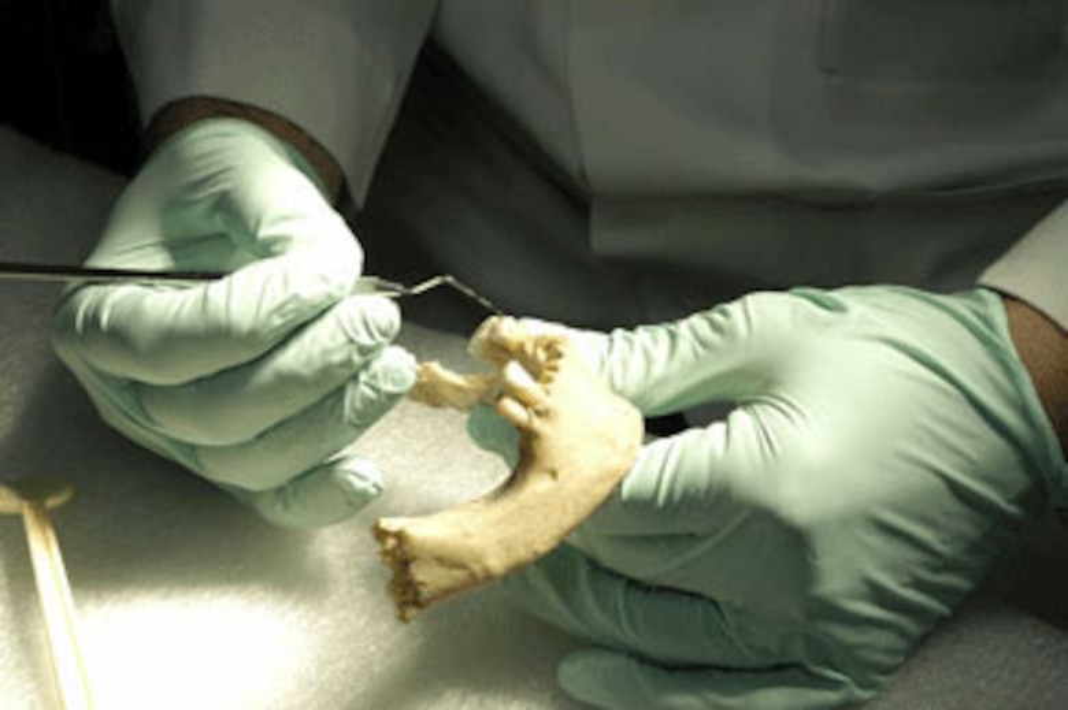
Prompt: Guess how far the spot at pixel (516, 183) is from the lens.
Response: Roughly 0.861 m from the viewpoint.

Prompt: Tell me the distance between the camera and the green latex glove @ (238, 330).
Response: Its depth is about 0.697 m.

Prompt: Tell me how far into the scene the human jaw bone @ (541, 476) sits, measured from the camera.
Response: Depth: 0.654 m.

